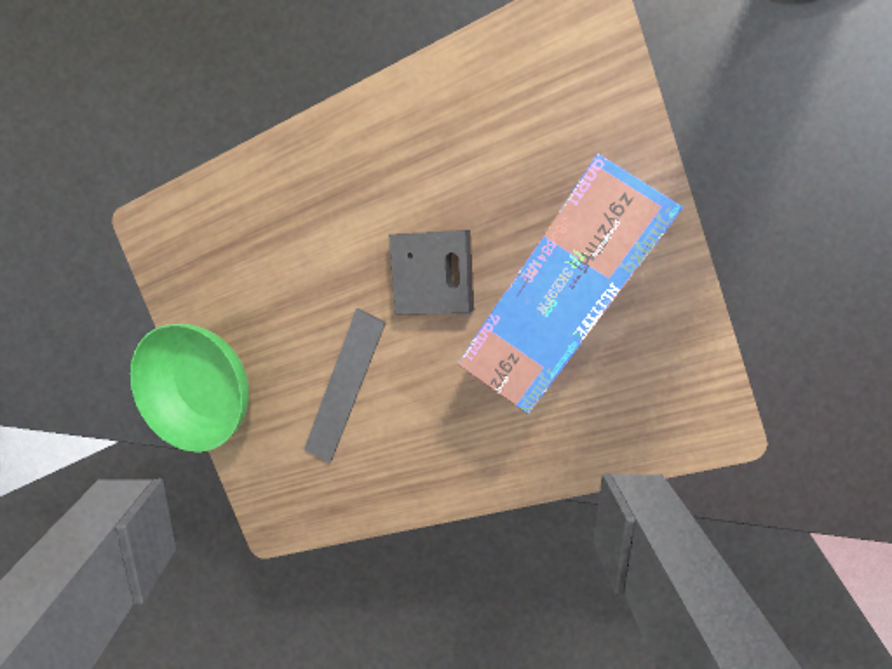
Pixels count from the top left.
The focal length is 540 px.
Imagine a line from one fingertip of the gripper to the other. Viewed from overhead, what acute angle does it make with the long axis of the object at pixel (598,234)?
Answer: Approximately 58°.
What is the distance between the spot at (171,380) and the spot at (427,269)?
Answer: Approximately 0.287 m.
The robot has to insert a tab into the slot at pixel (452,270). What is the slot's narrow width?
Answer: Approximately 0.011 m.
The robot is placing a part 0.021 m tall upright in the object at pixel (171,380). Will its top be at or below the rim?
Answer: Yes.
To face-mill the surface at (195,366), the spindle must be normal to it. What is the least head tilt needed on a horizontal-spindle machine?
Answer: Approximately 90°.
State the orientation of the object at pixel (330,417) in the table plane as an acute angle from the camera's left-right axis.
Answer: Approximately 67°.
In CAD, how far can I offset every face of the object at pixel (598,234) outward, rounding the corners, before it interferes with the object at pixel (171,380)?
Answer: Approximately 0.207 m.
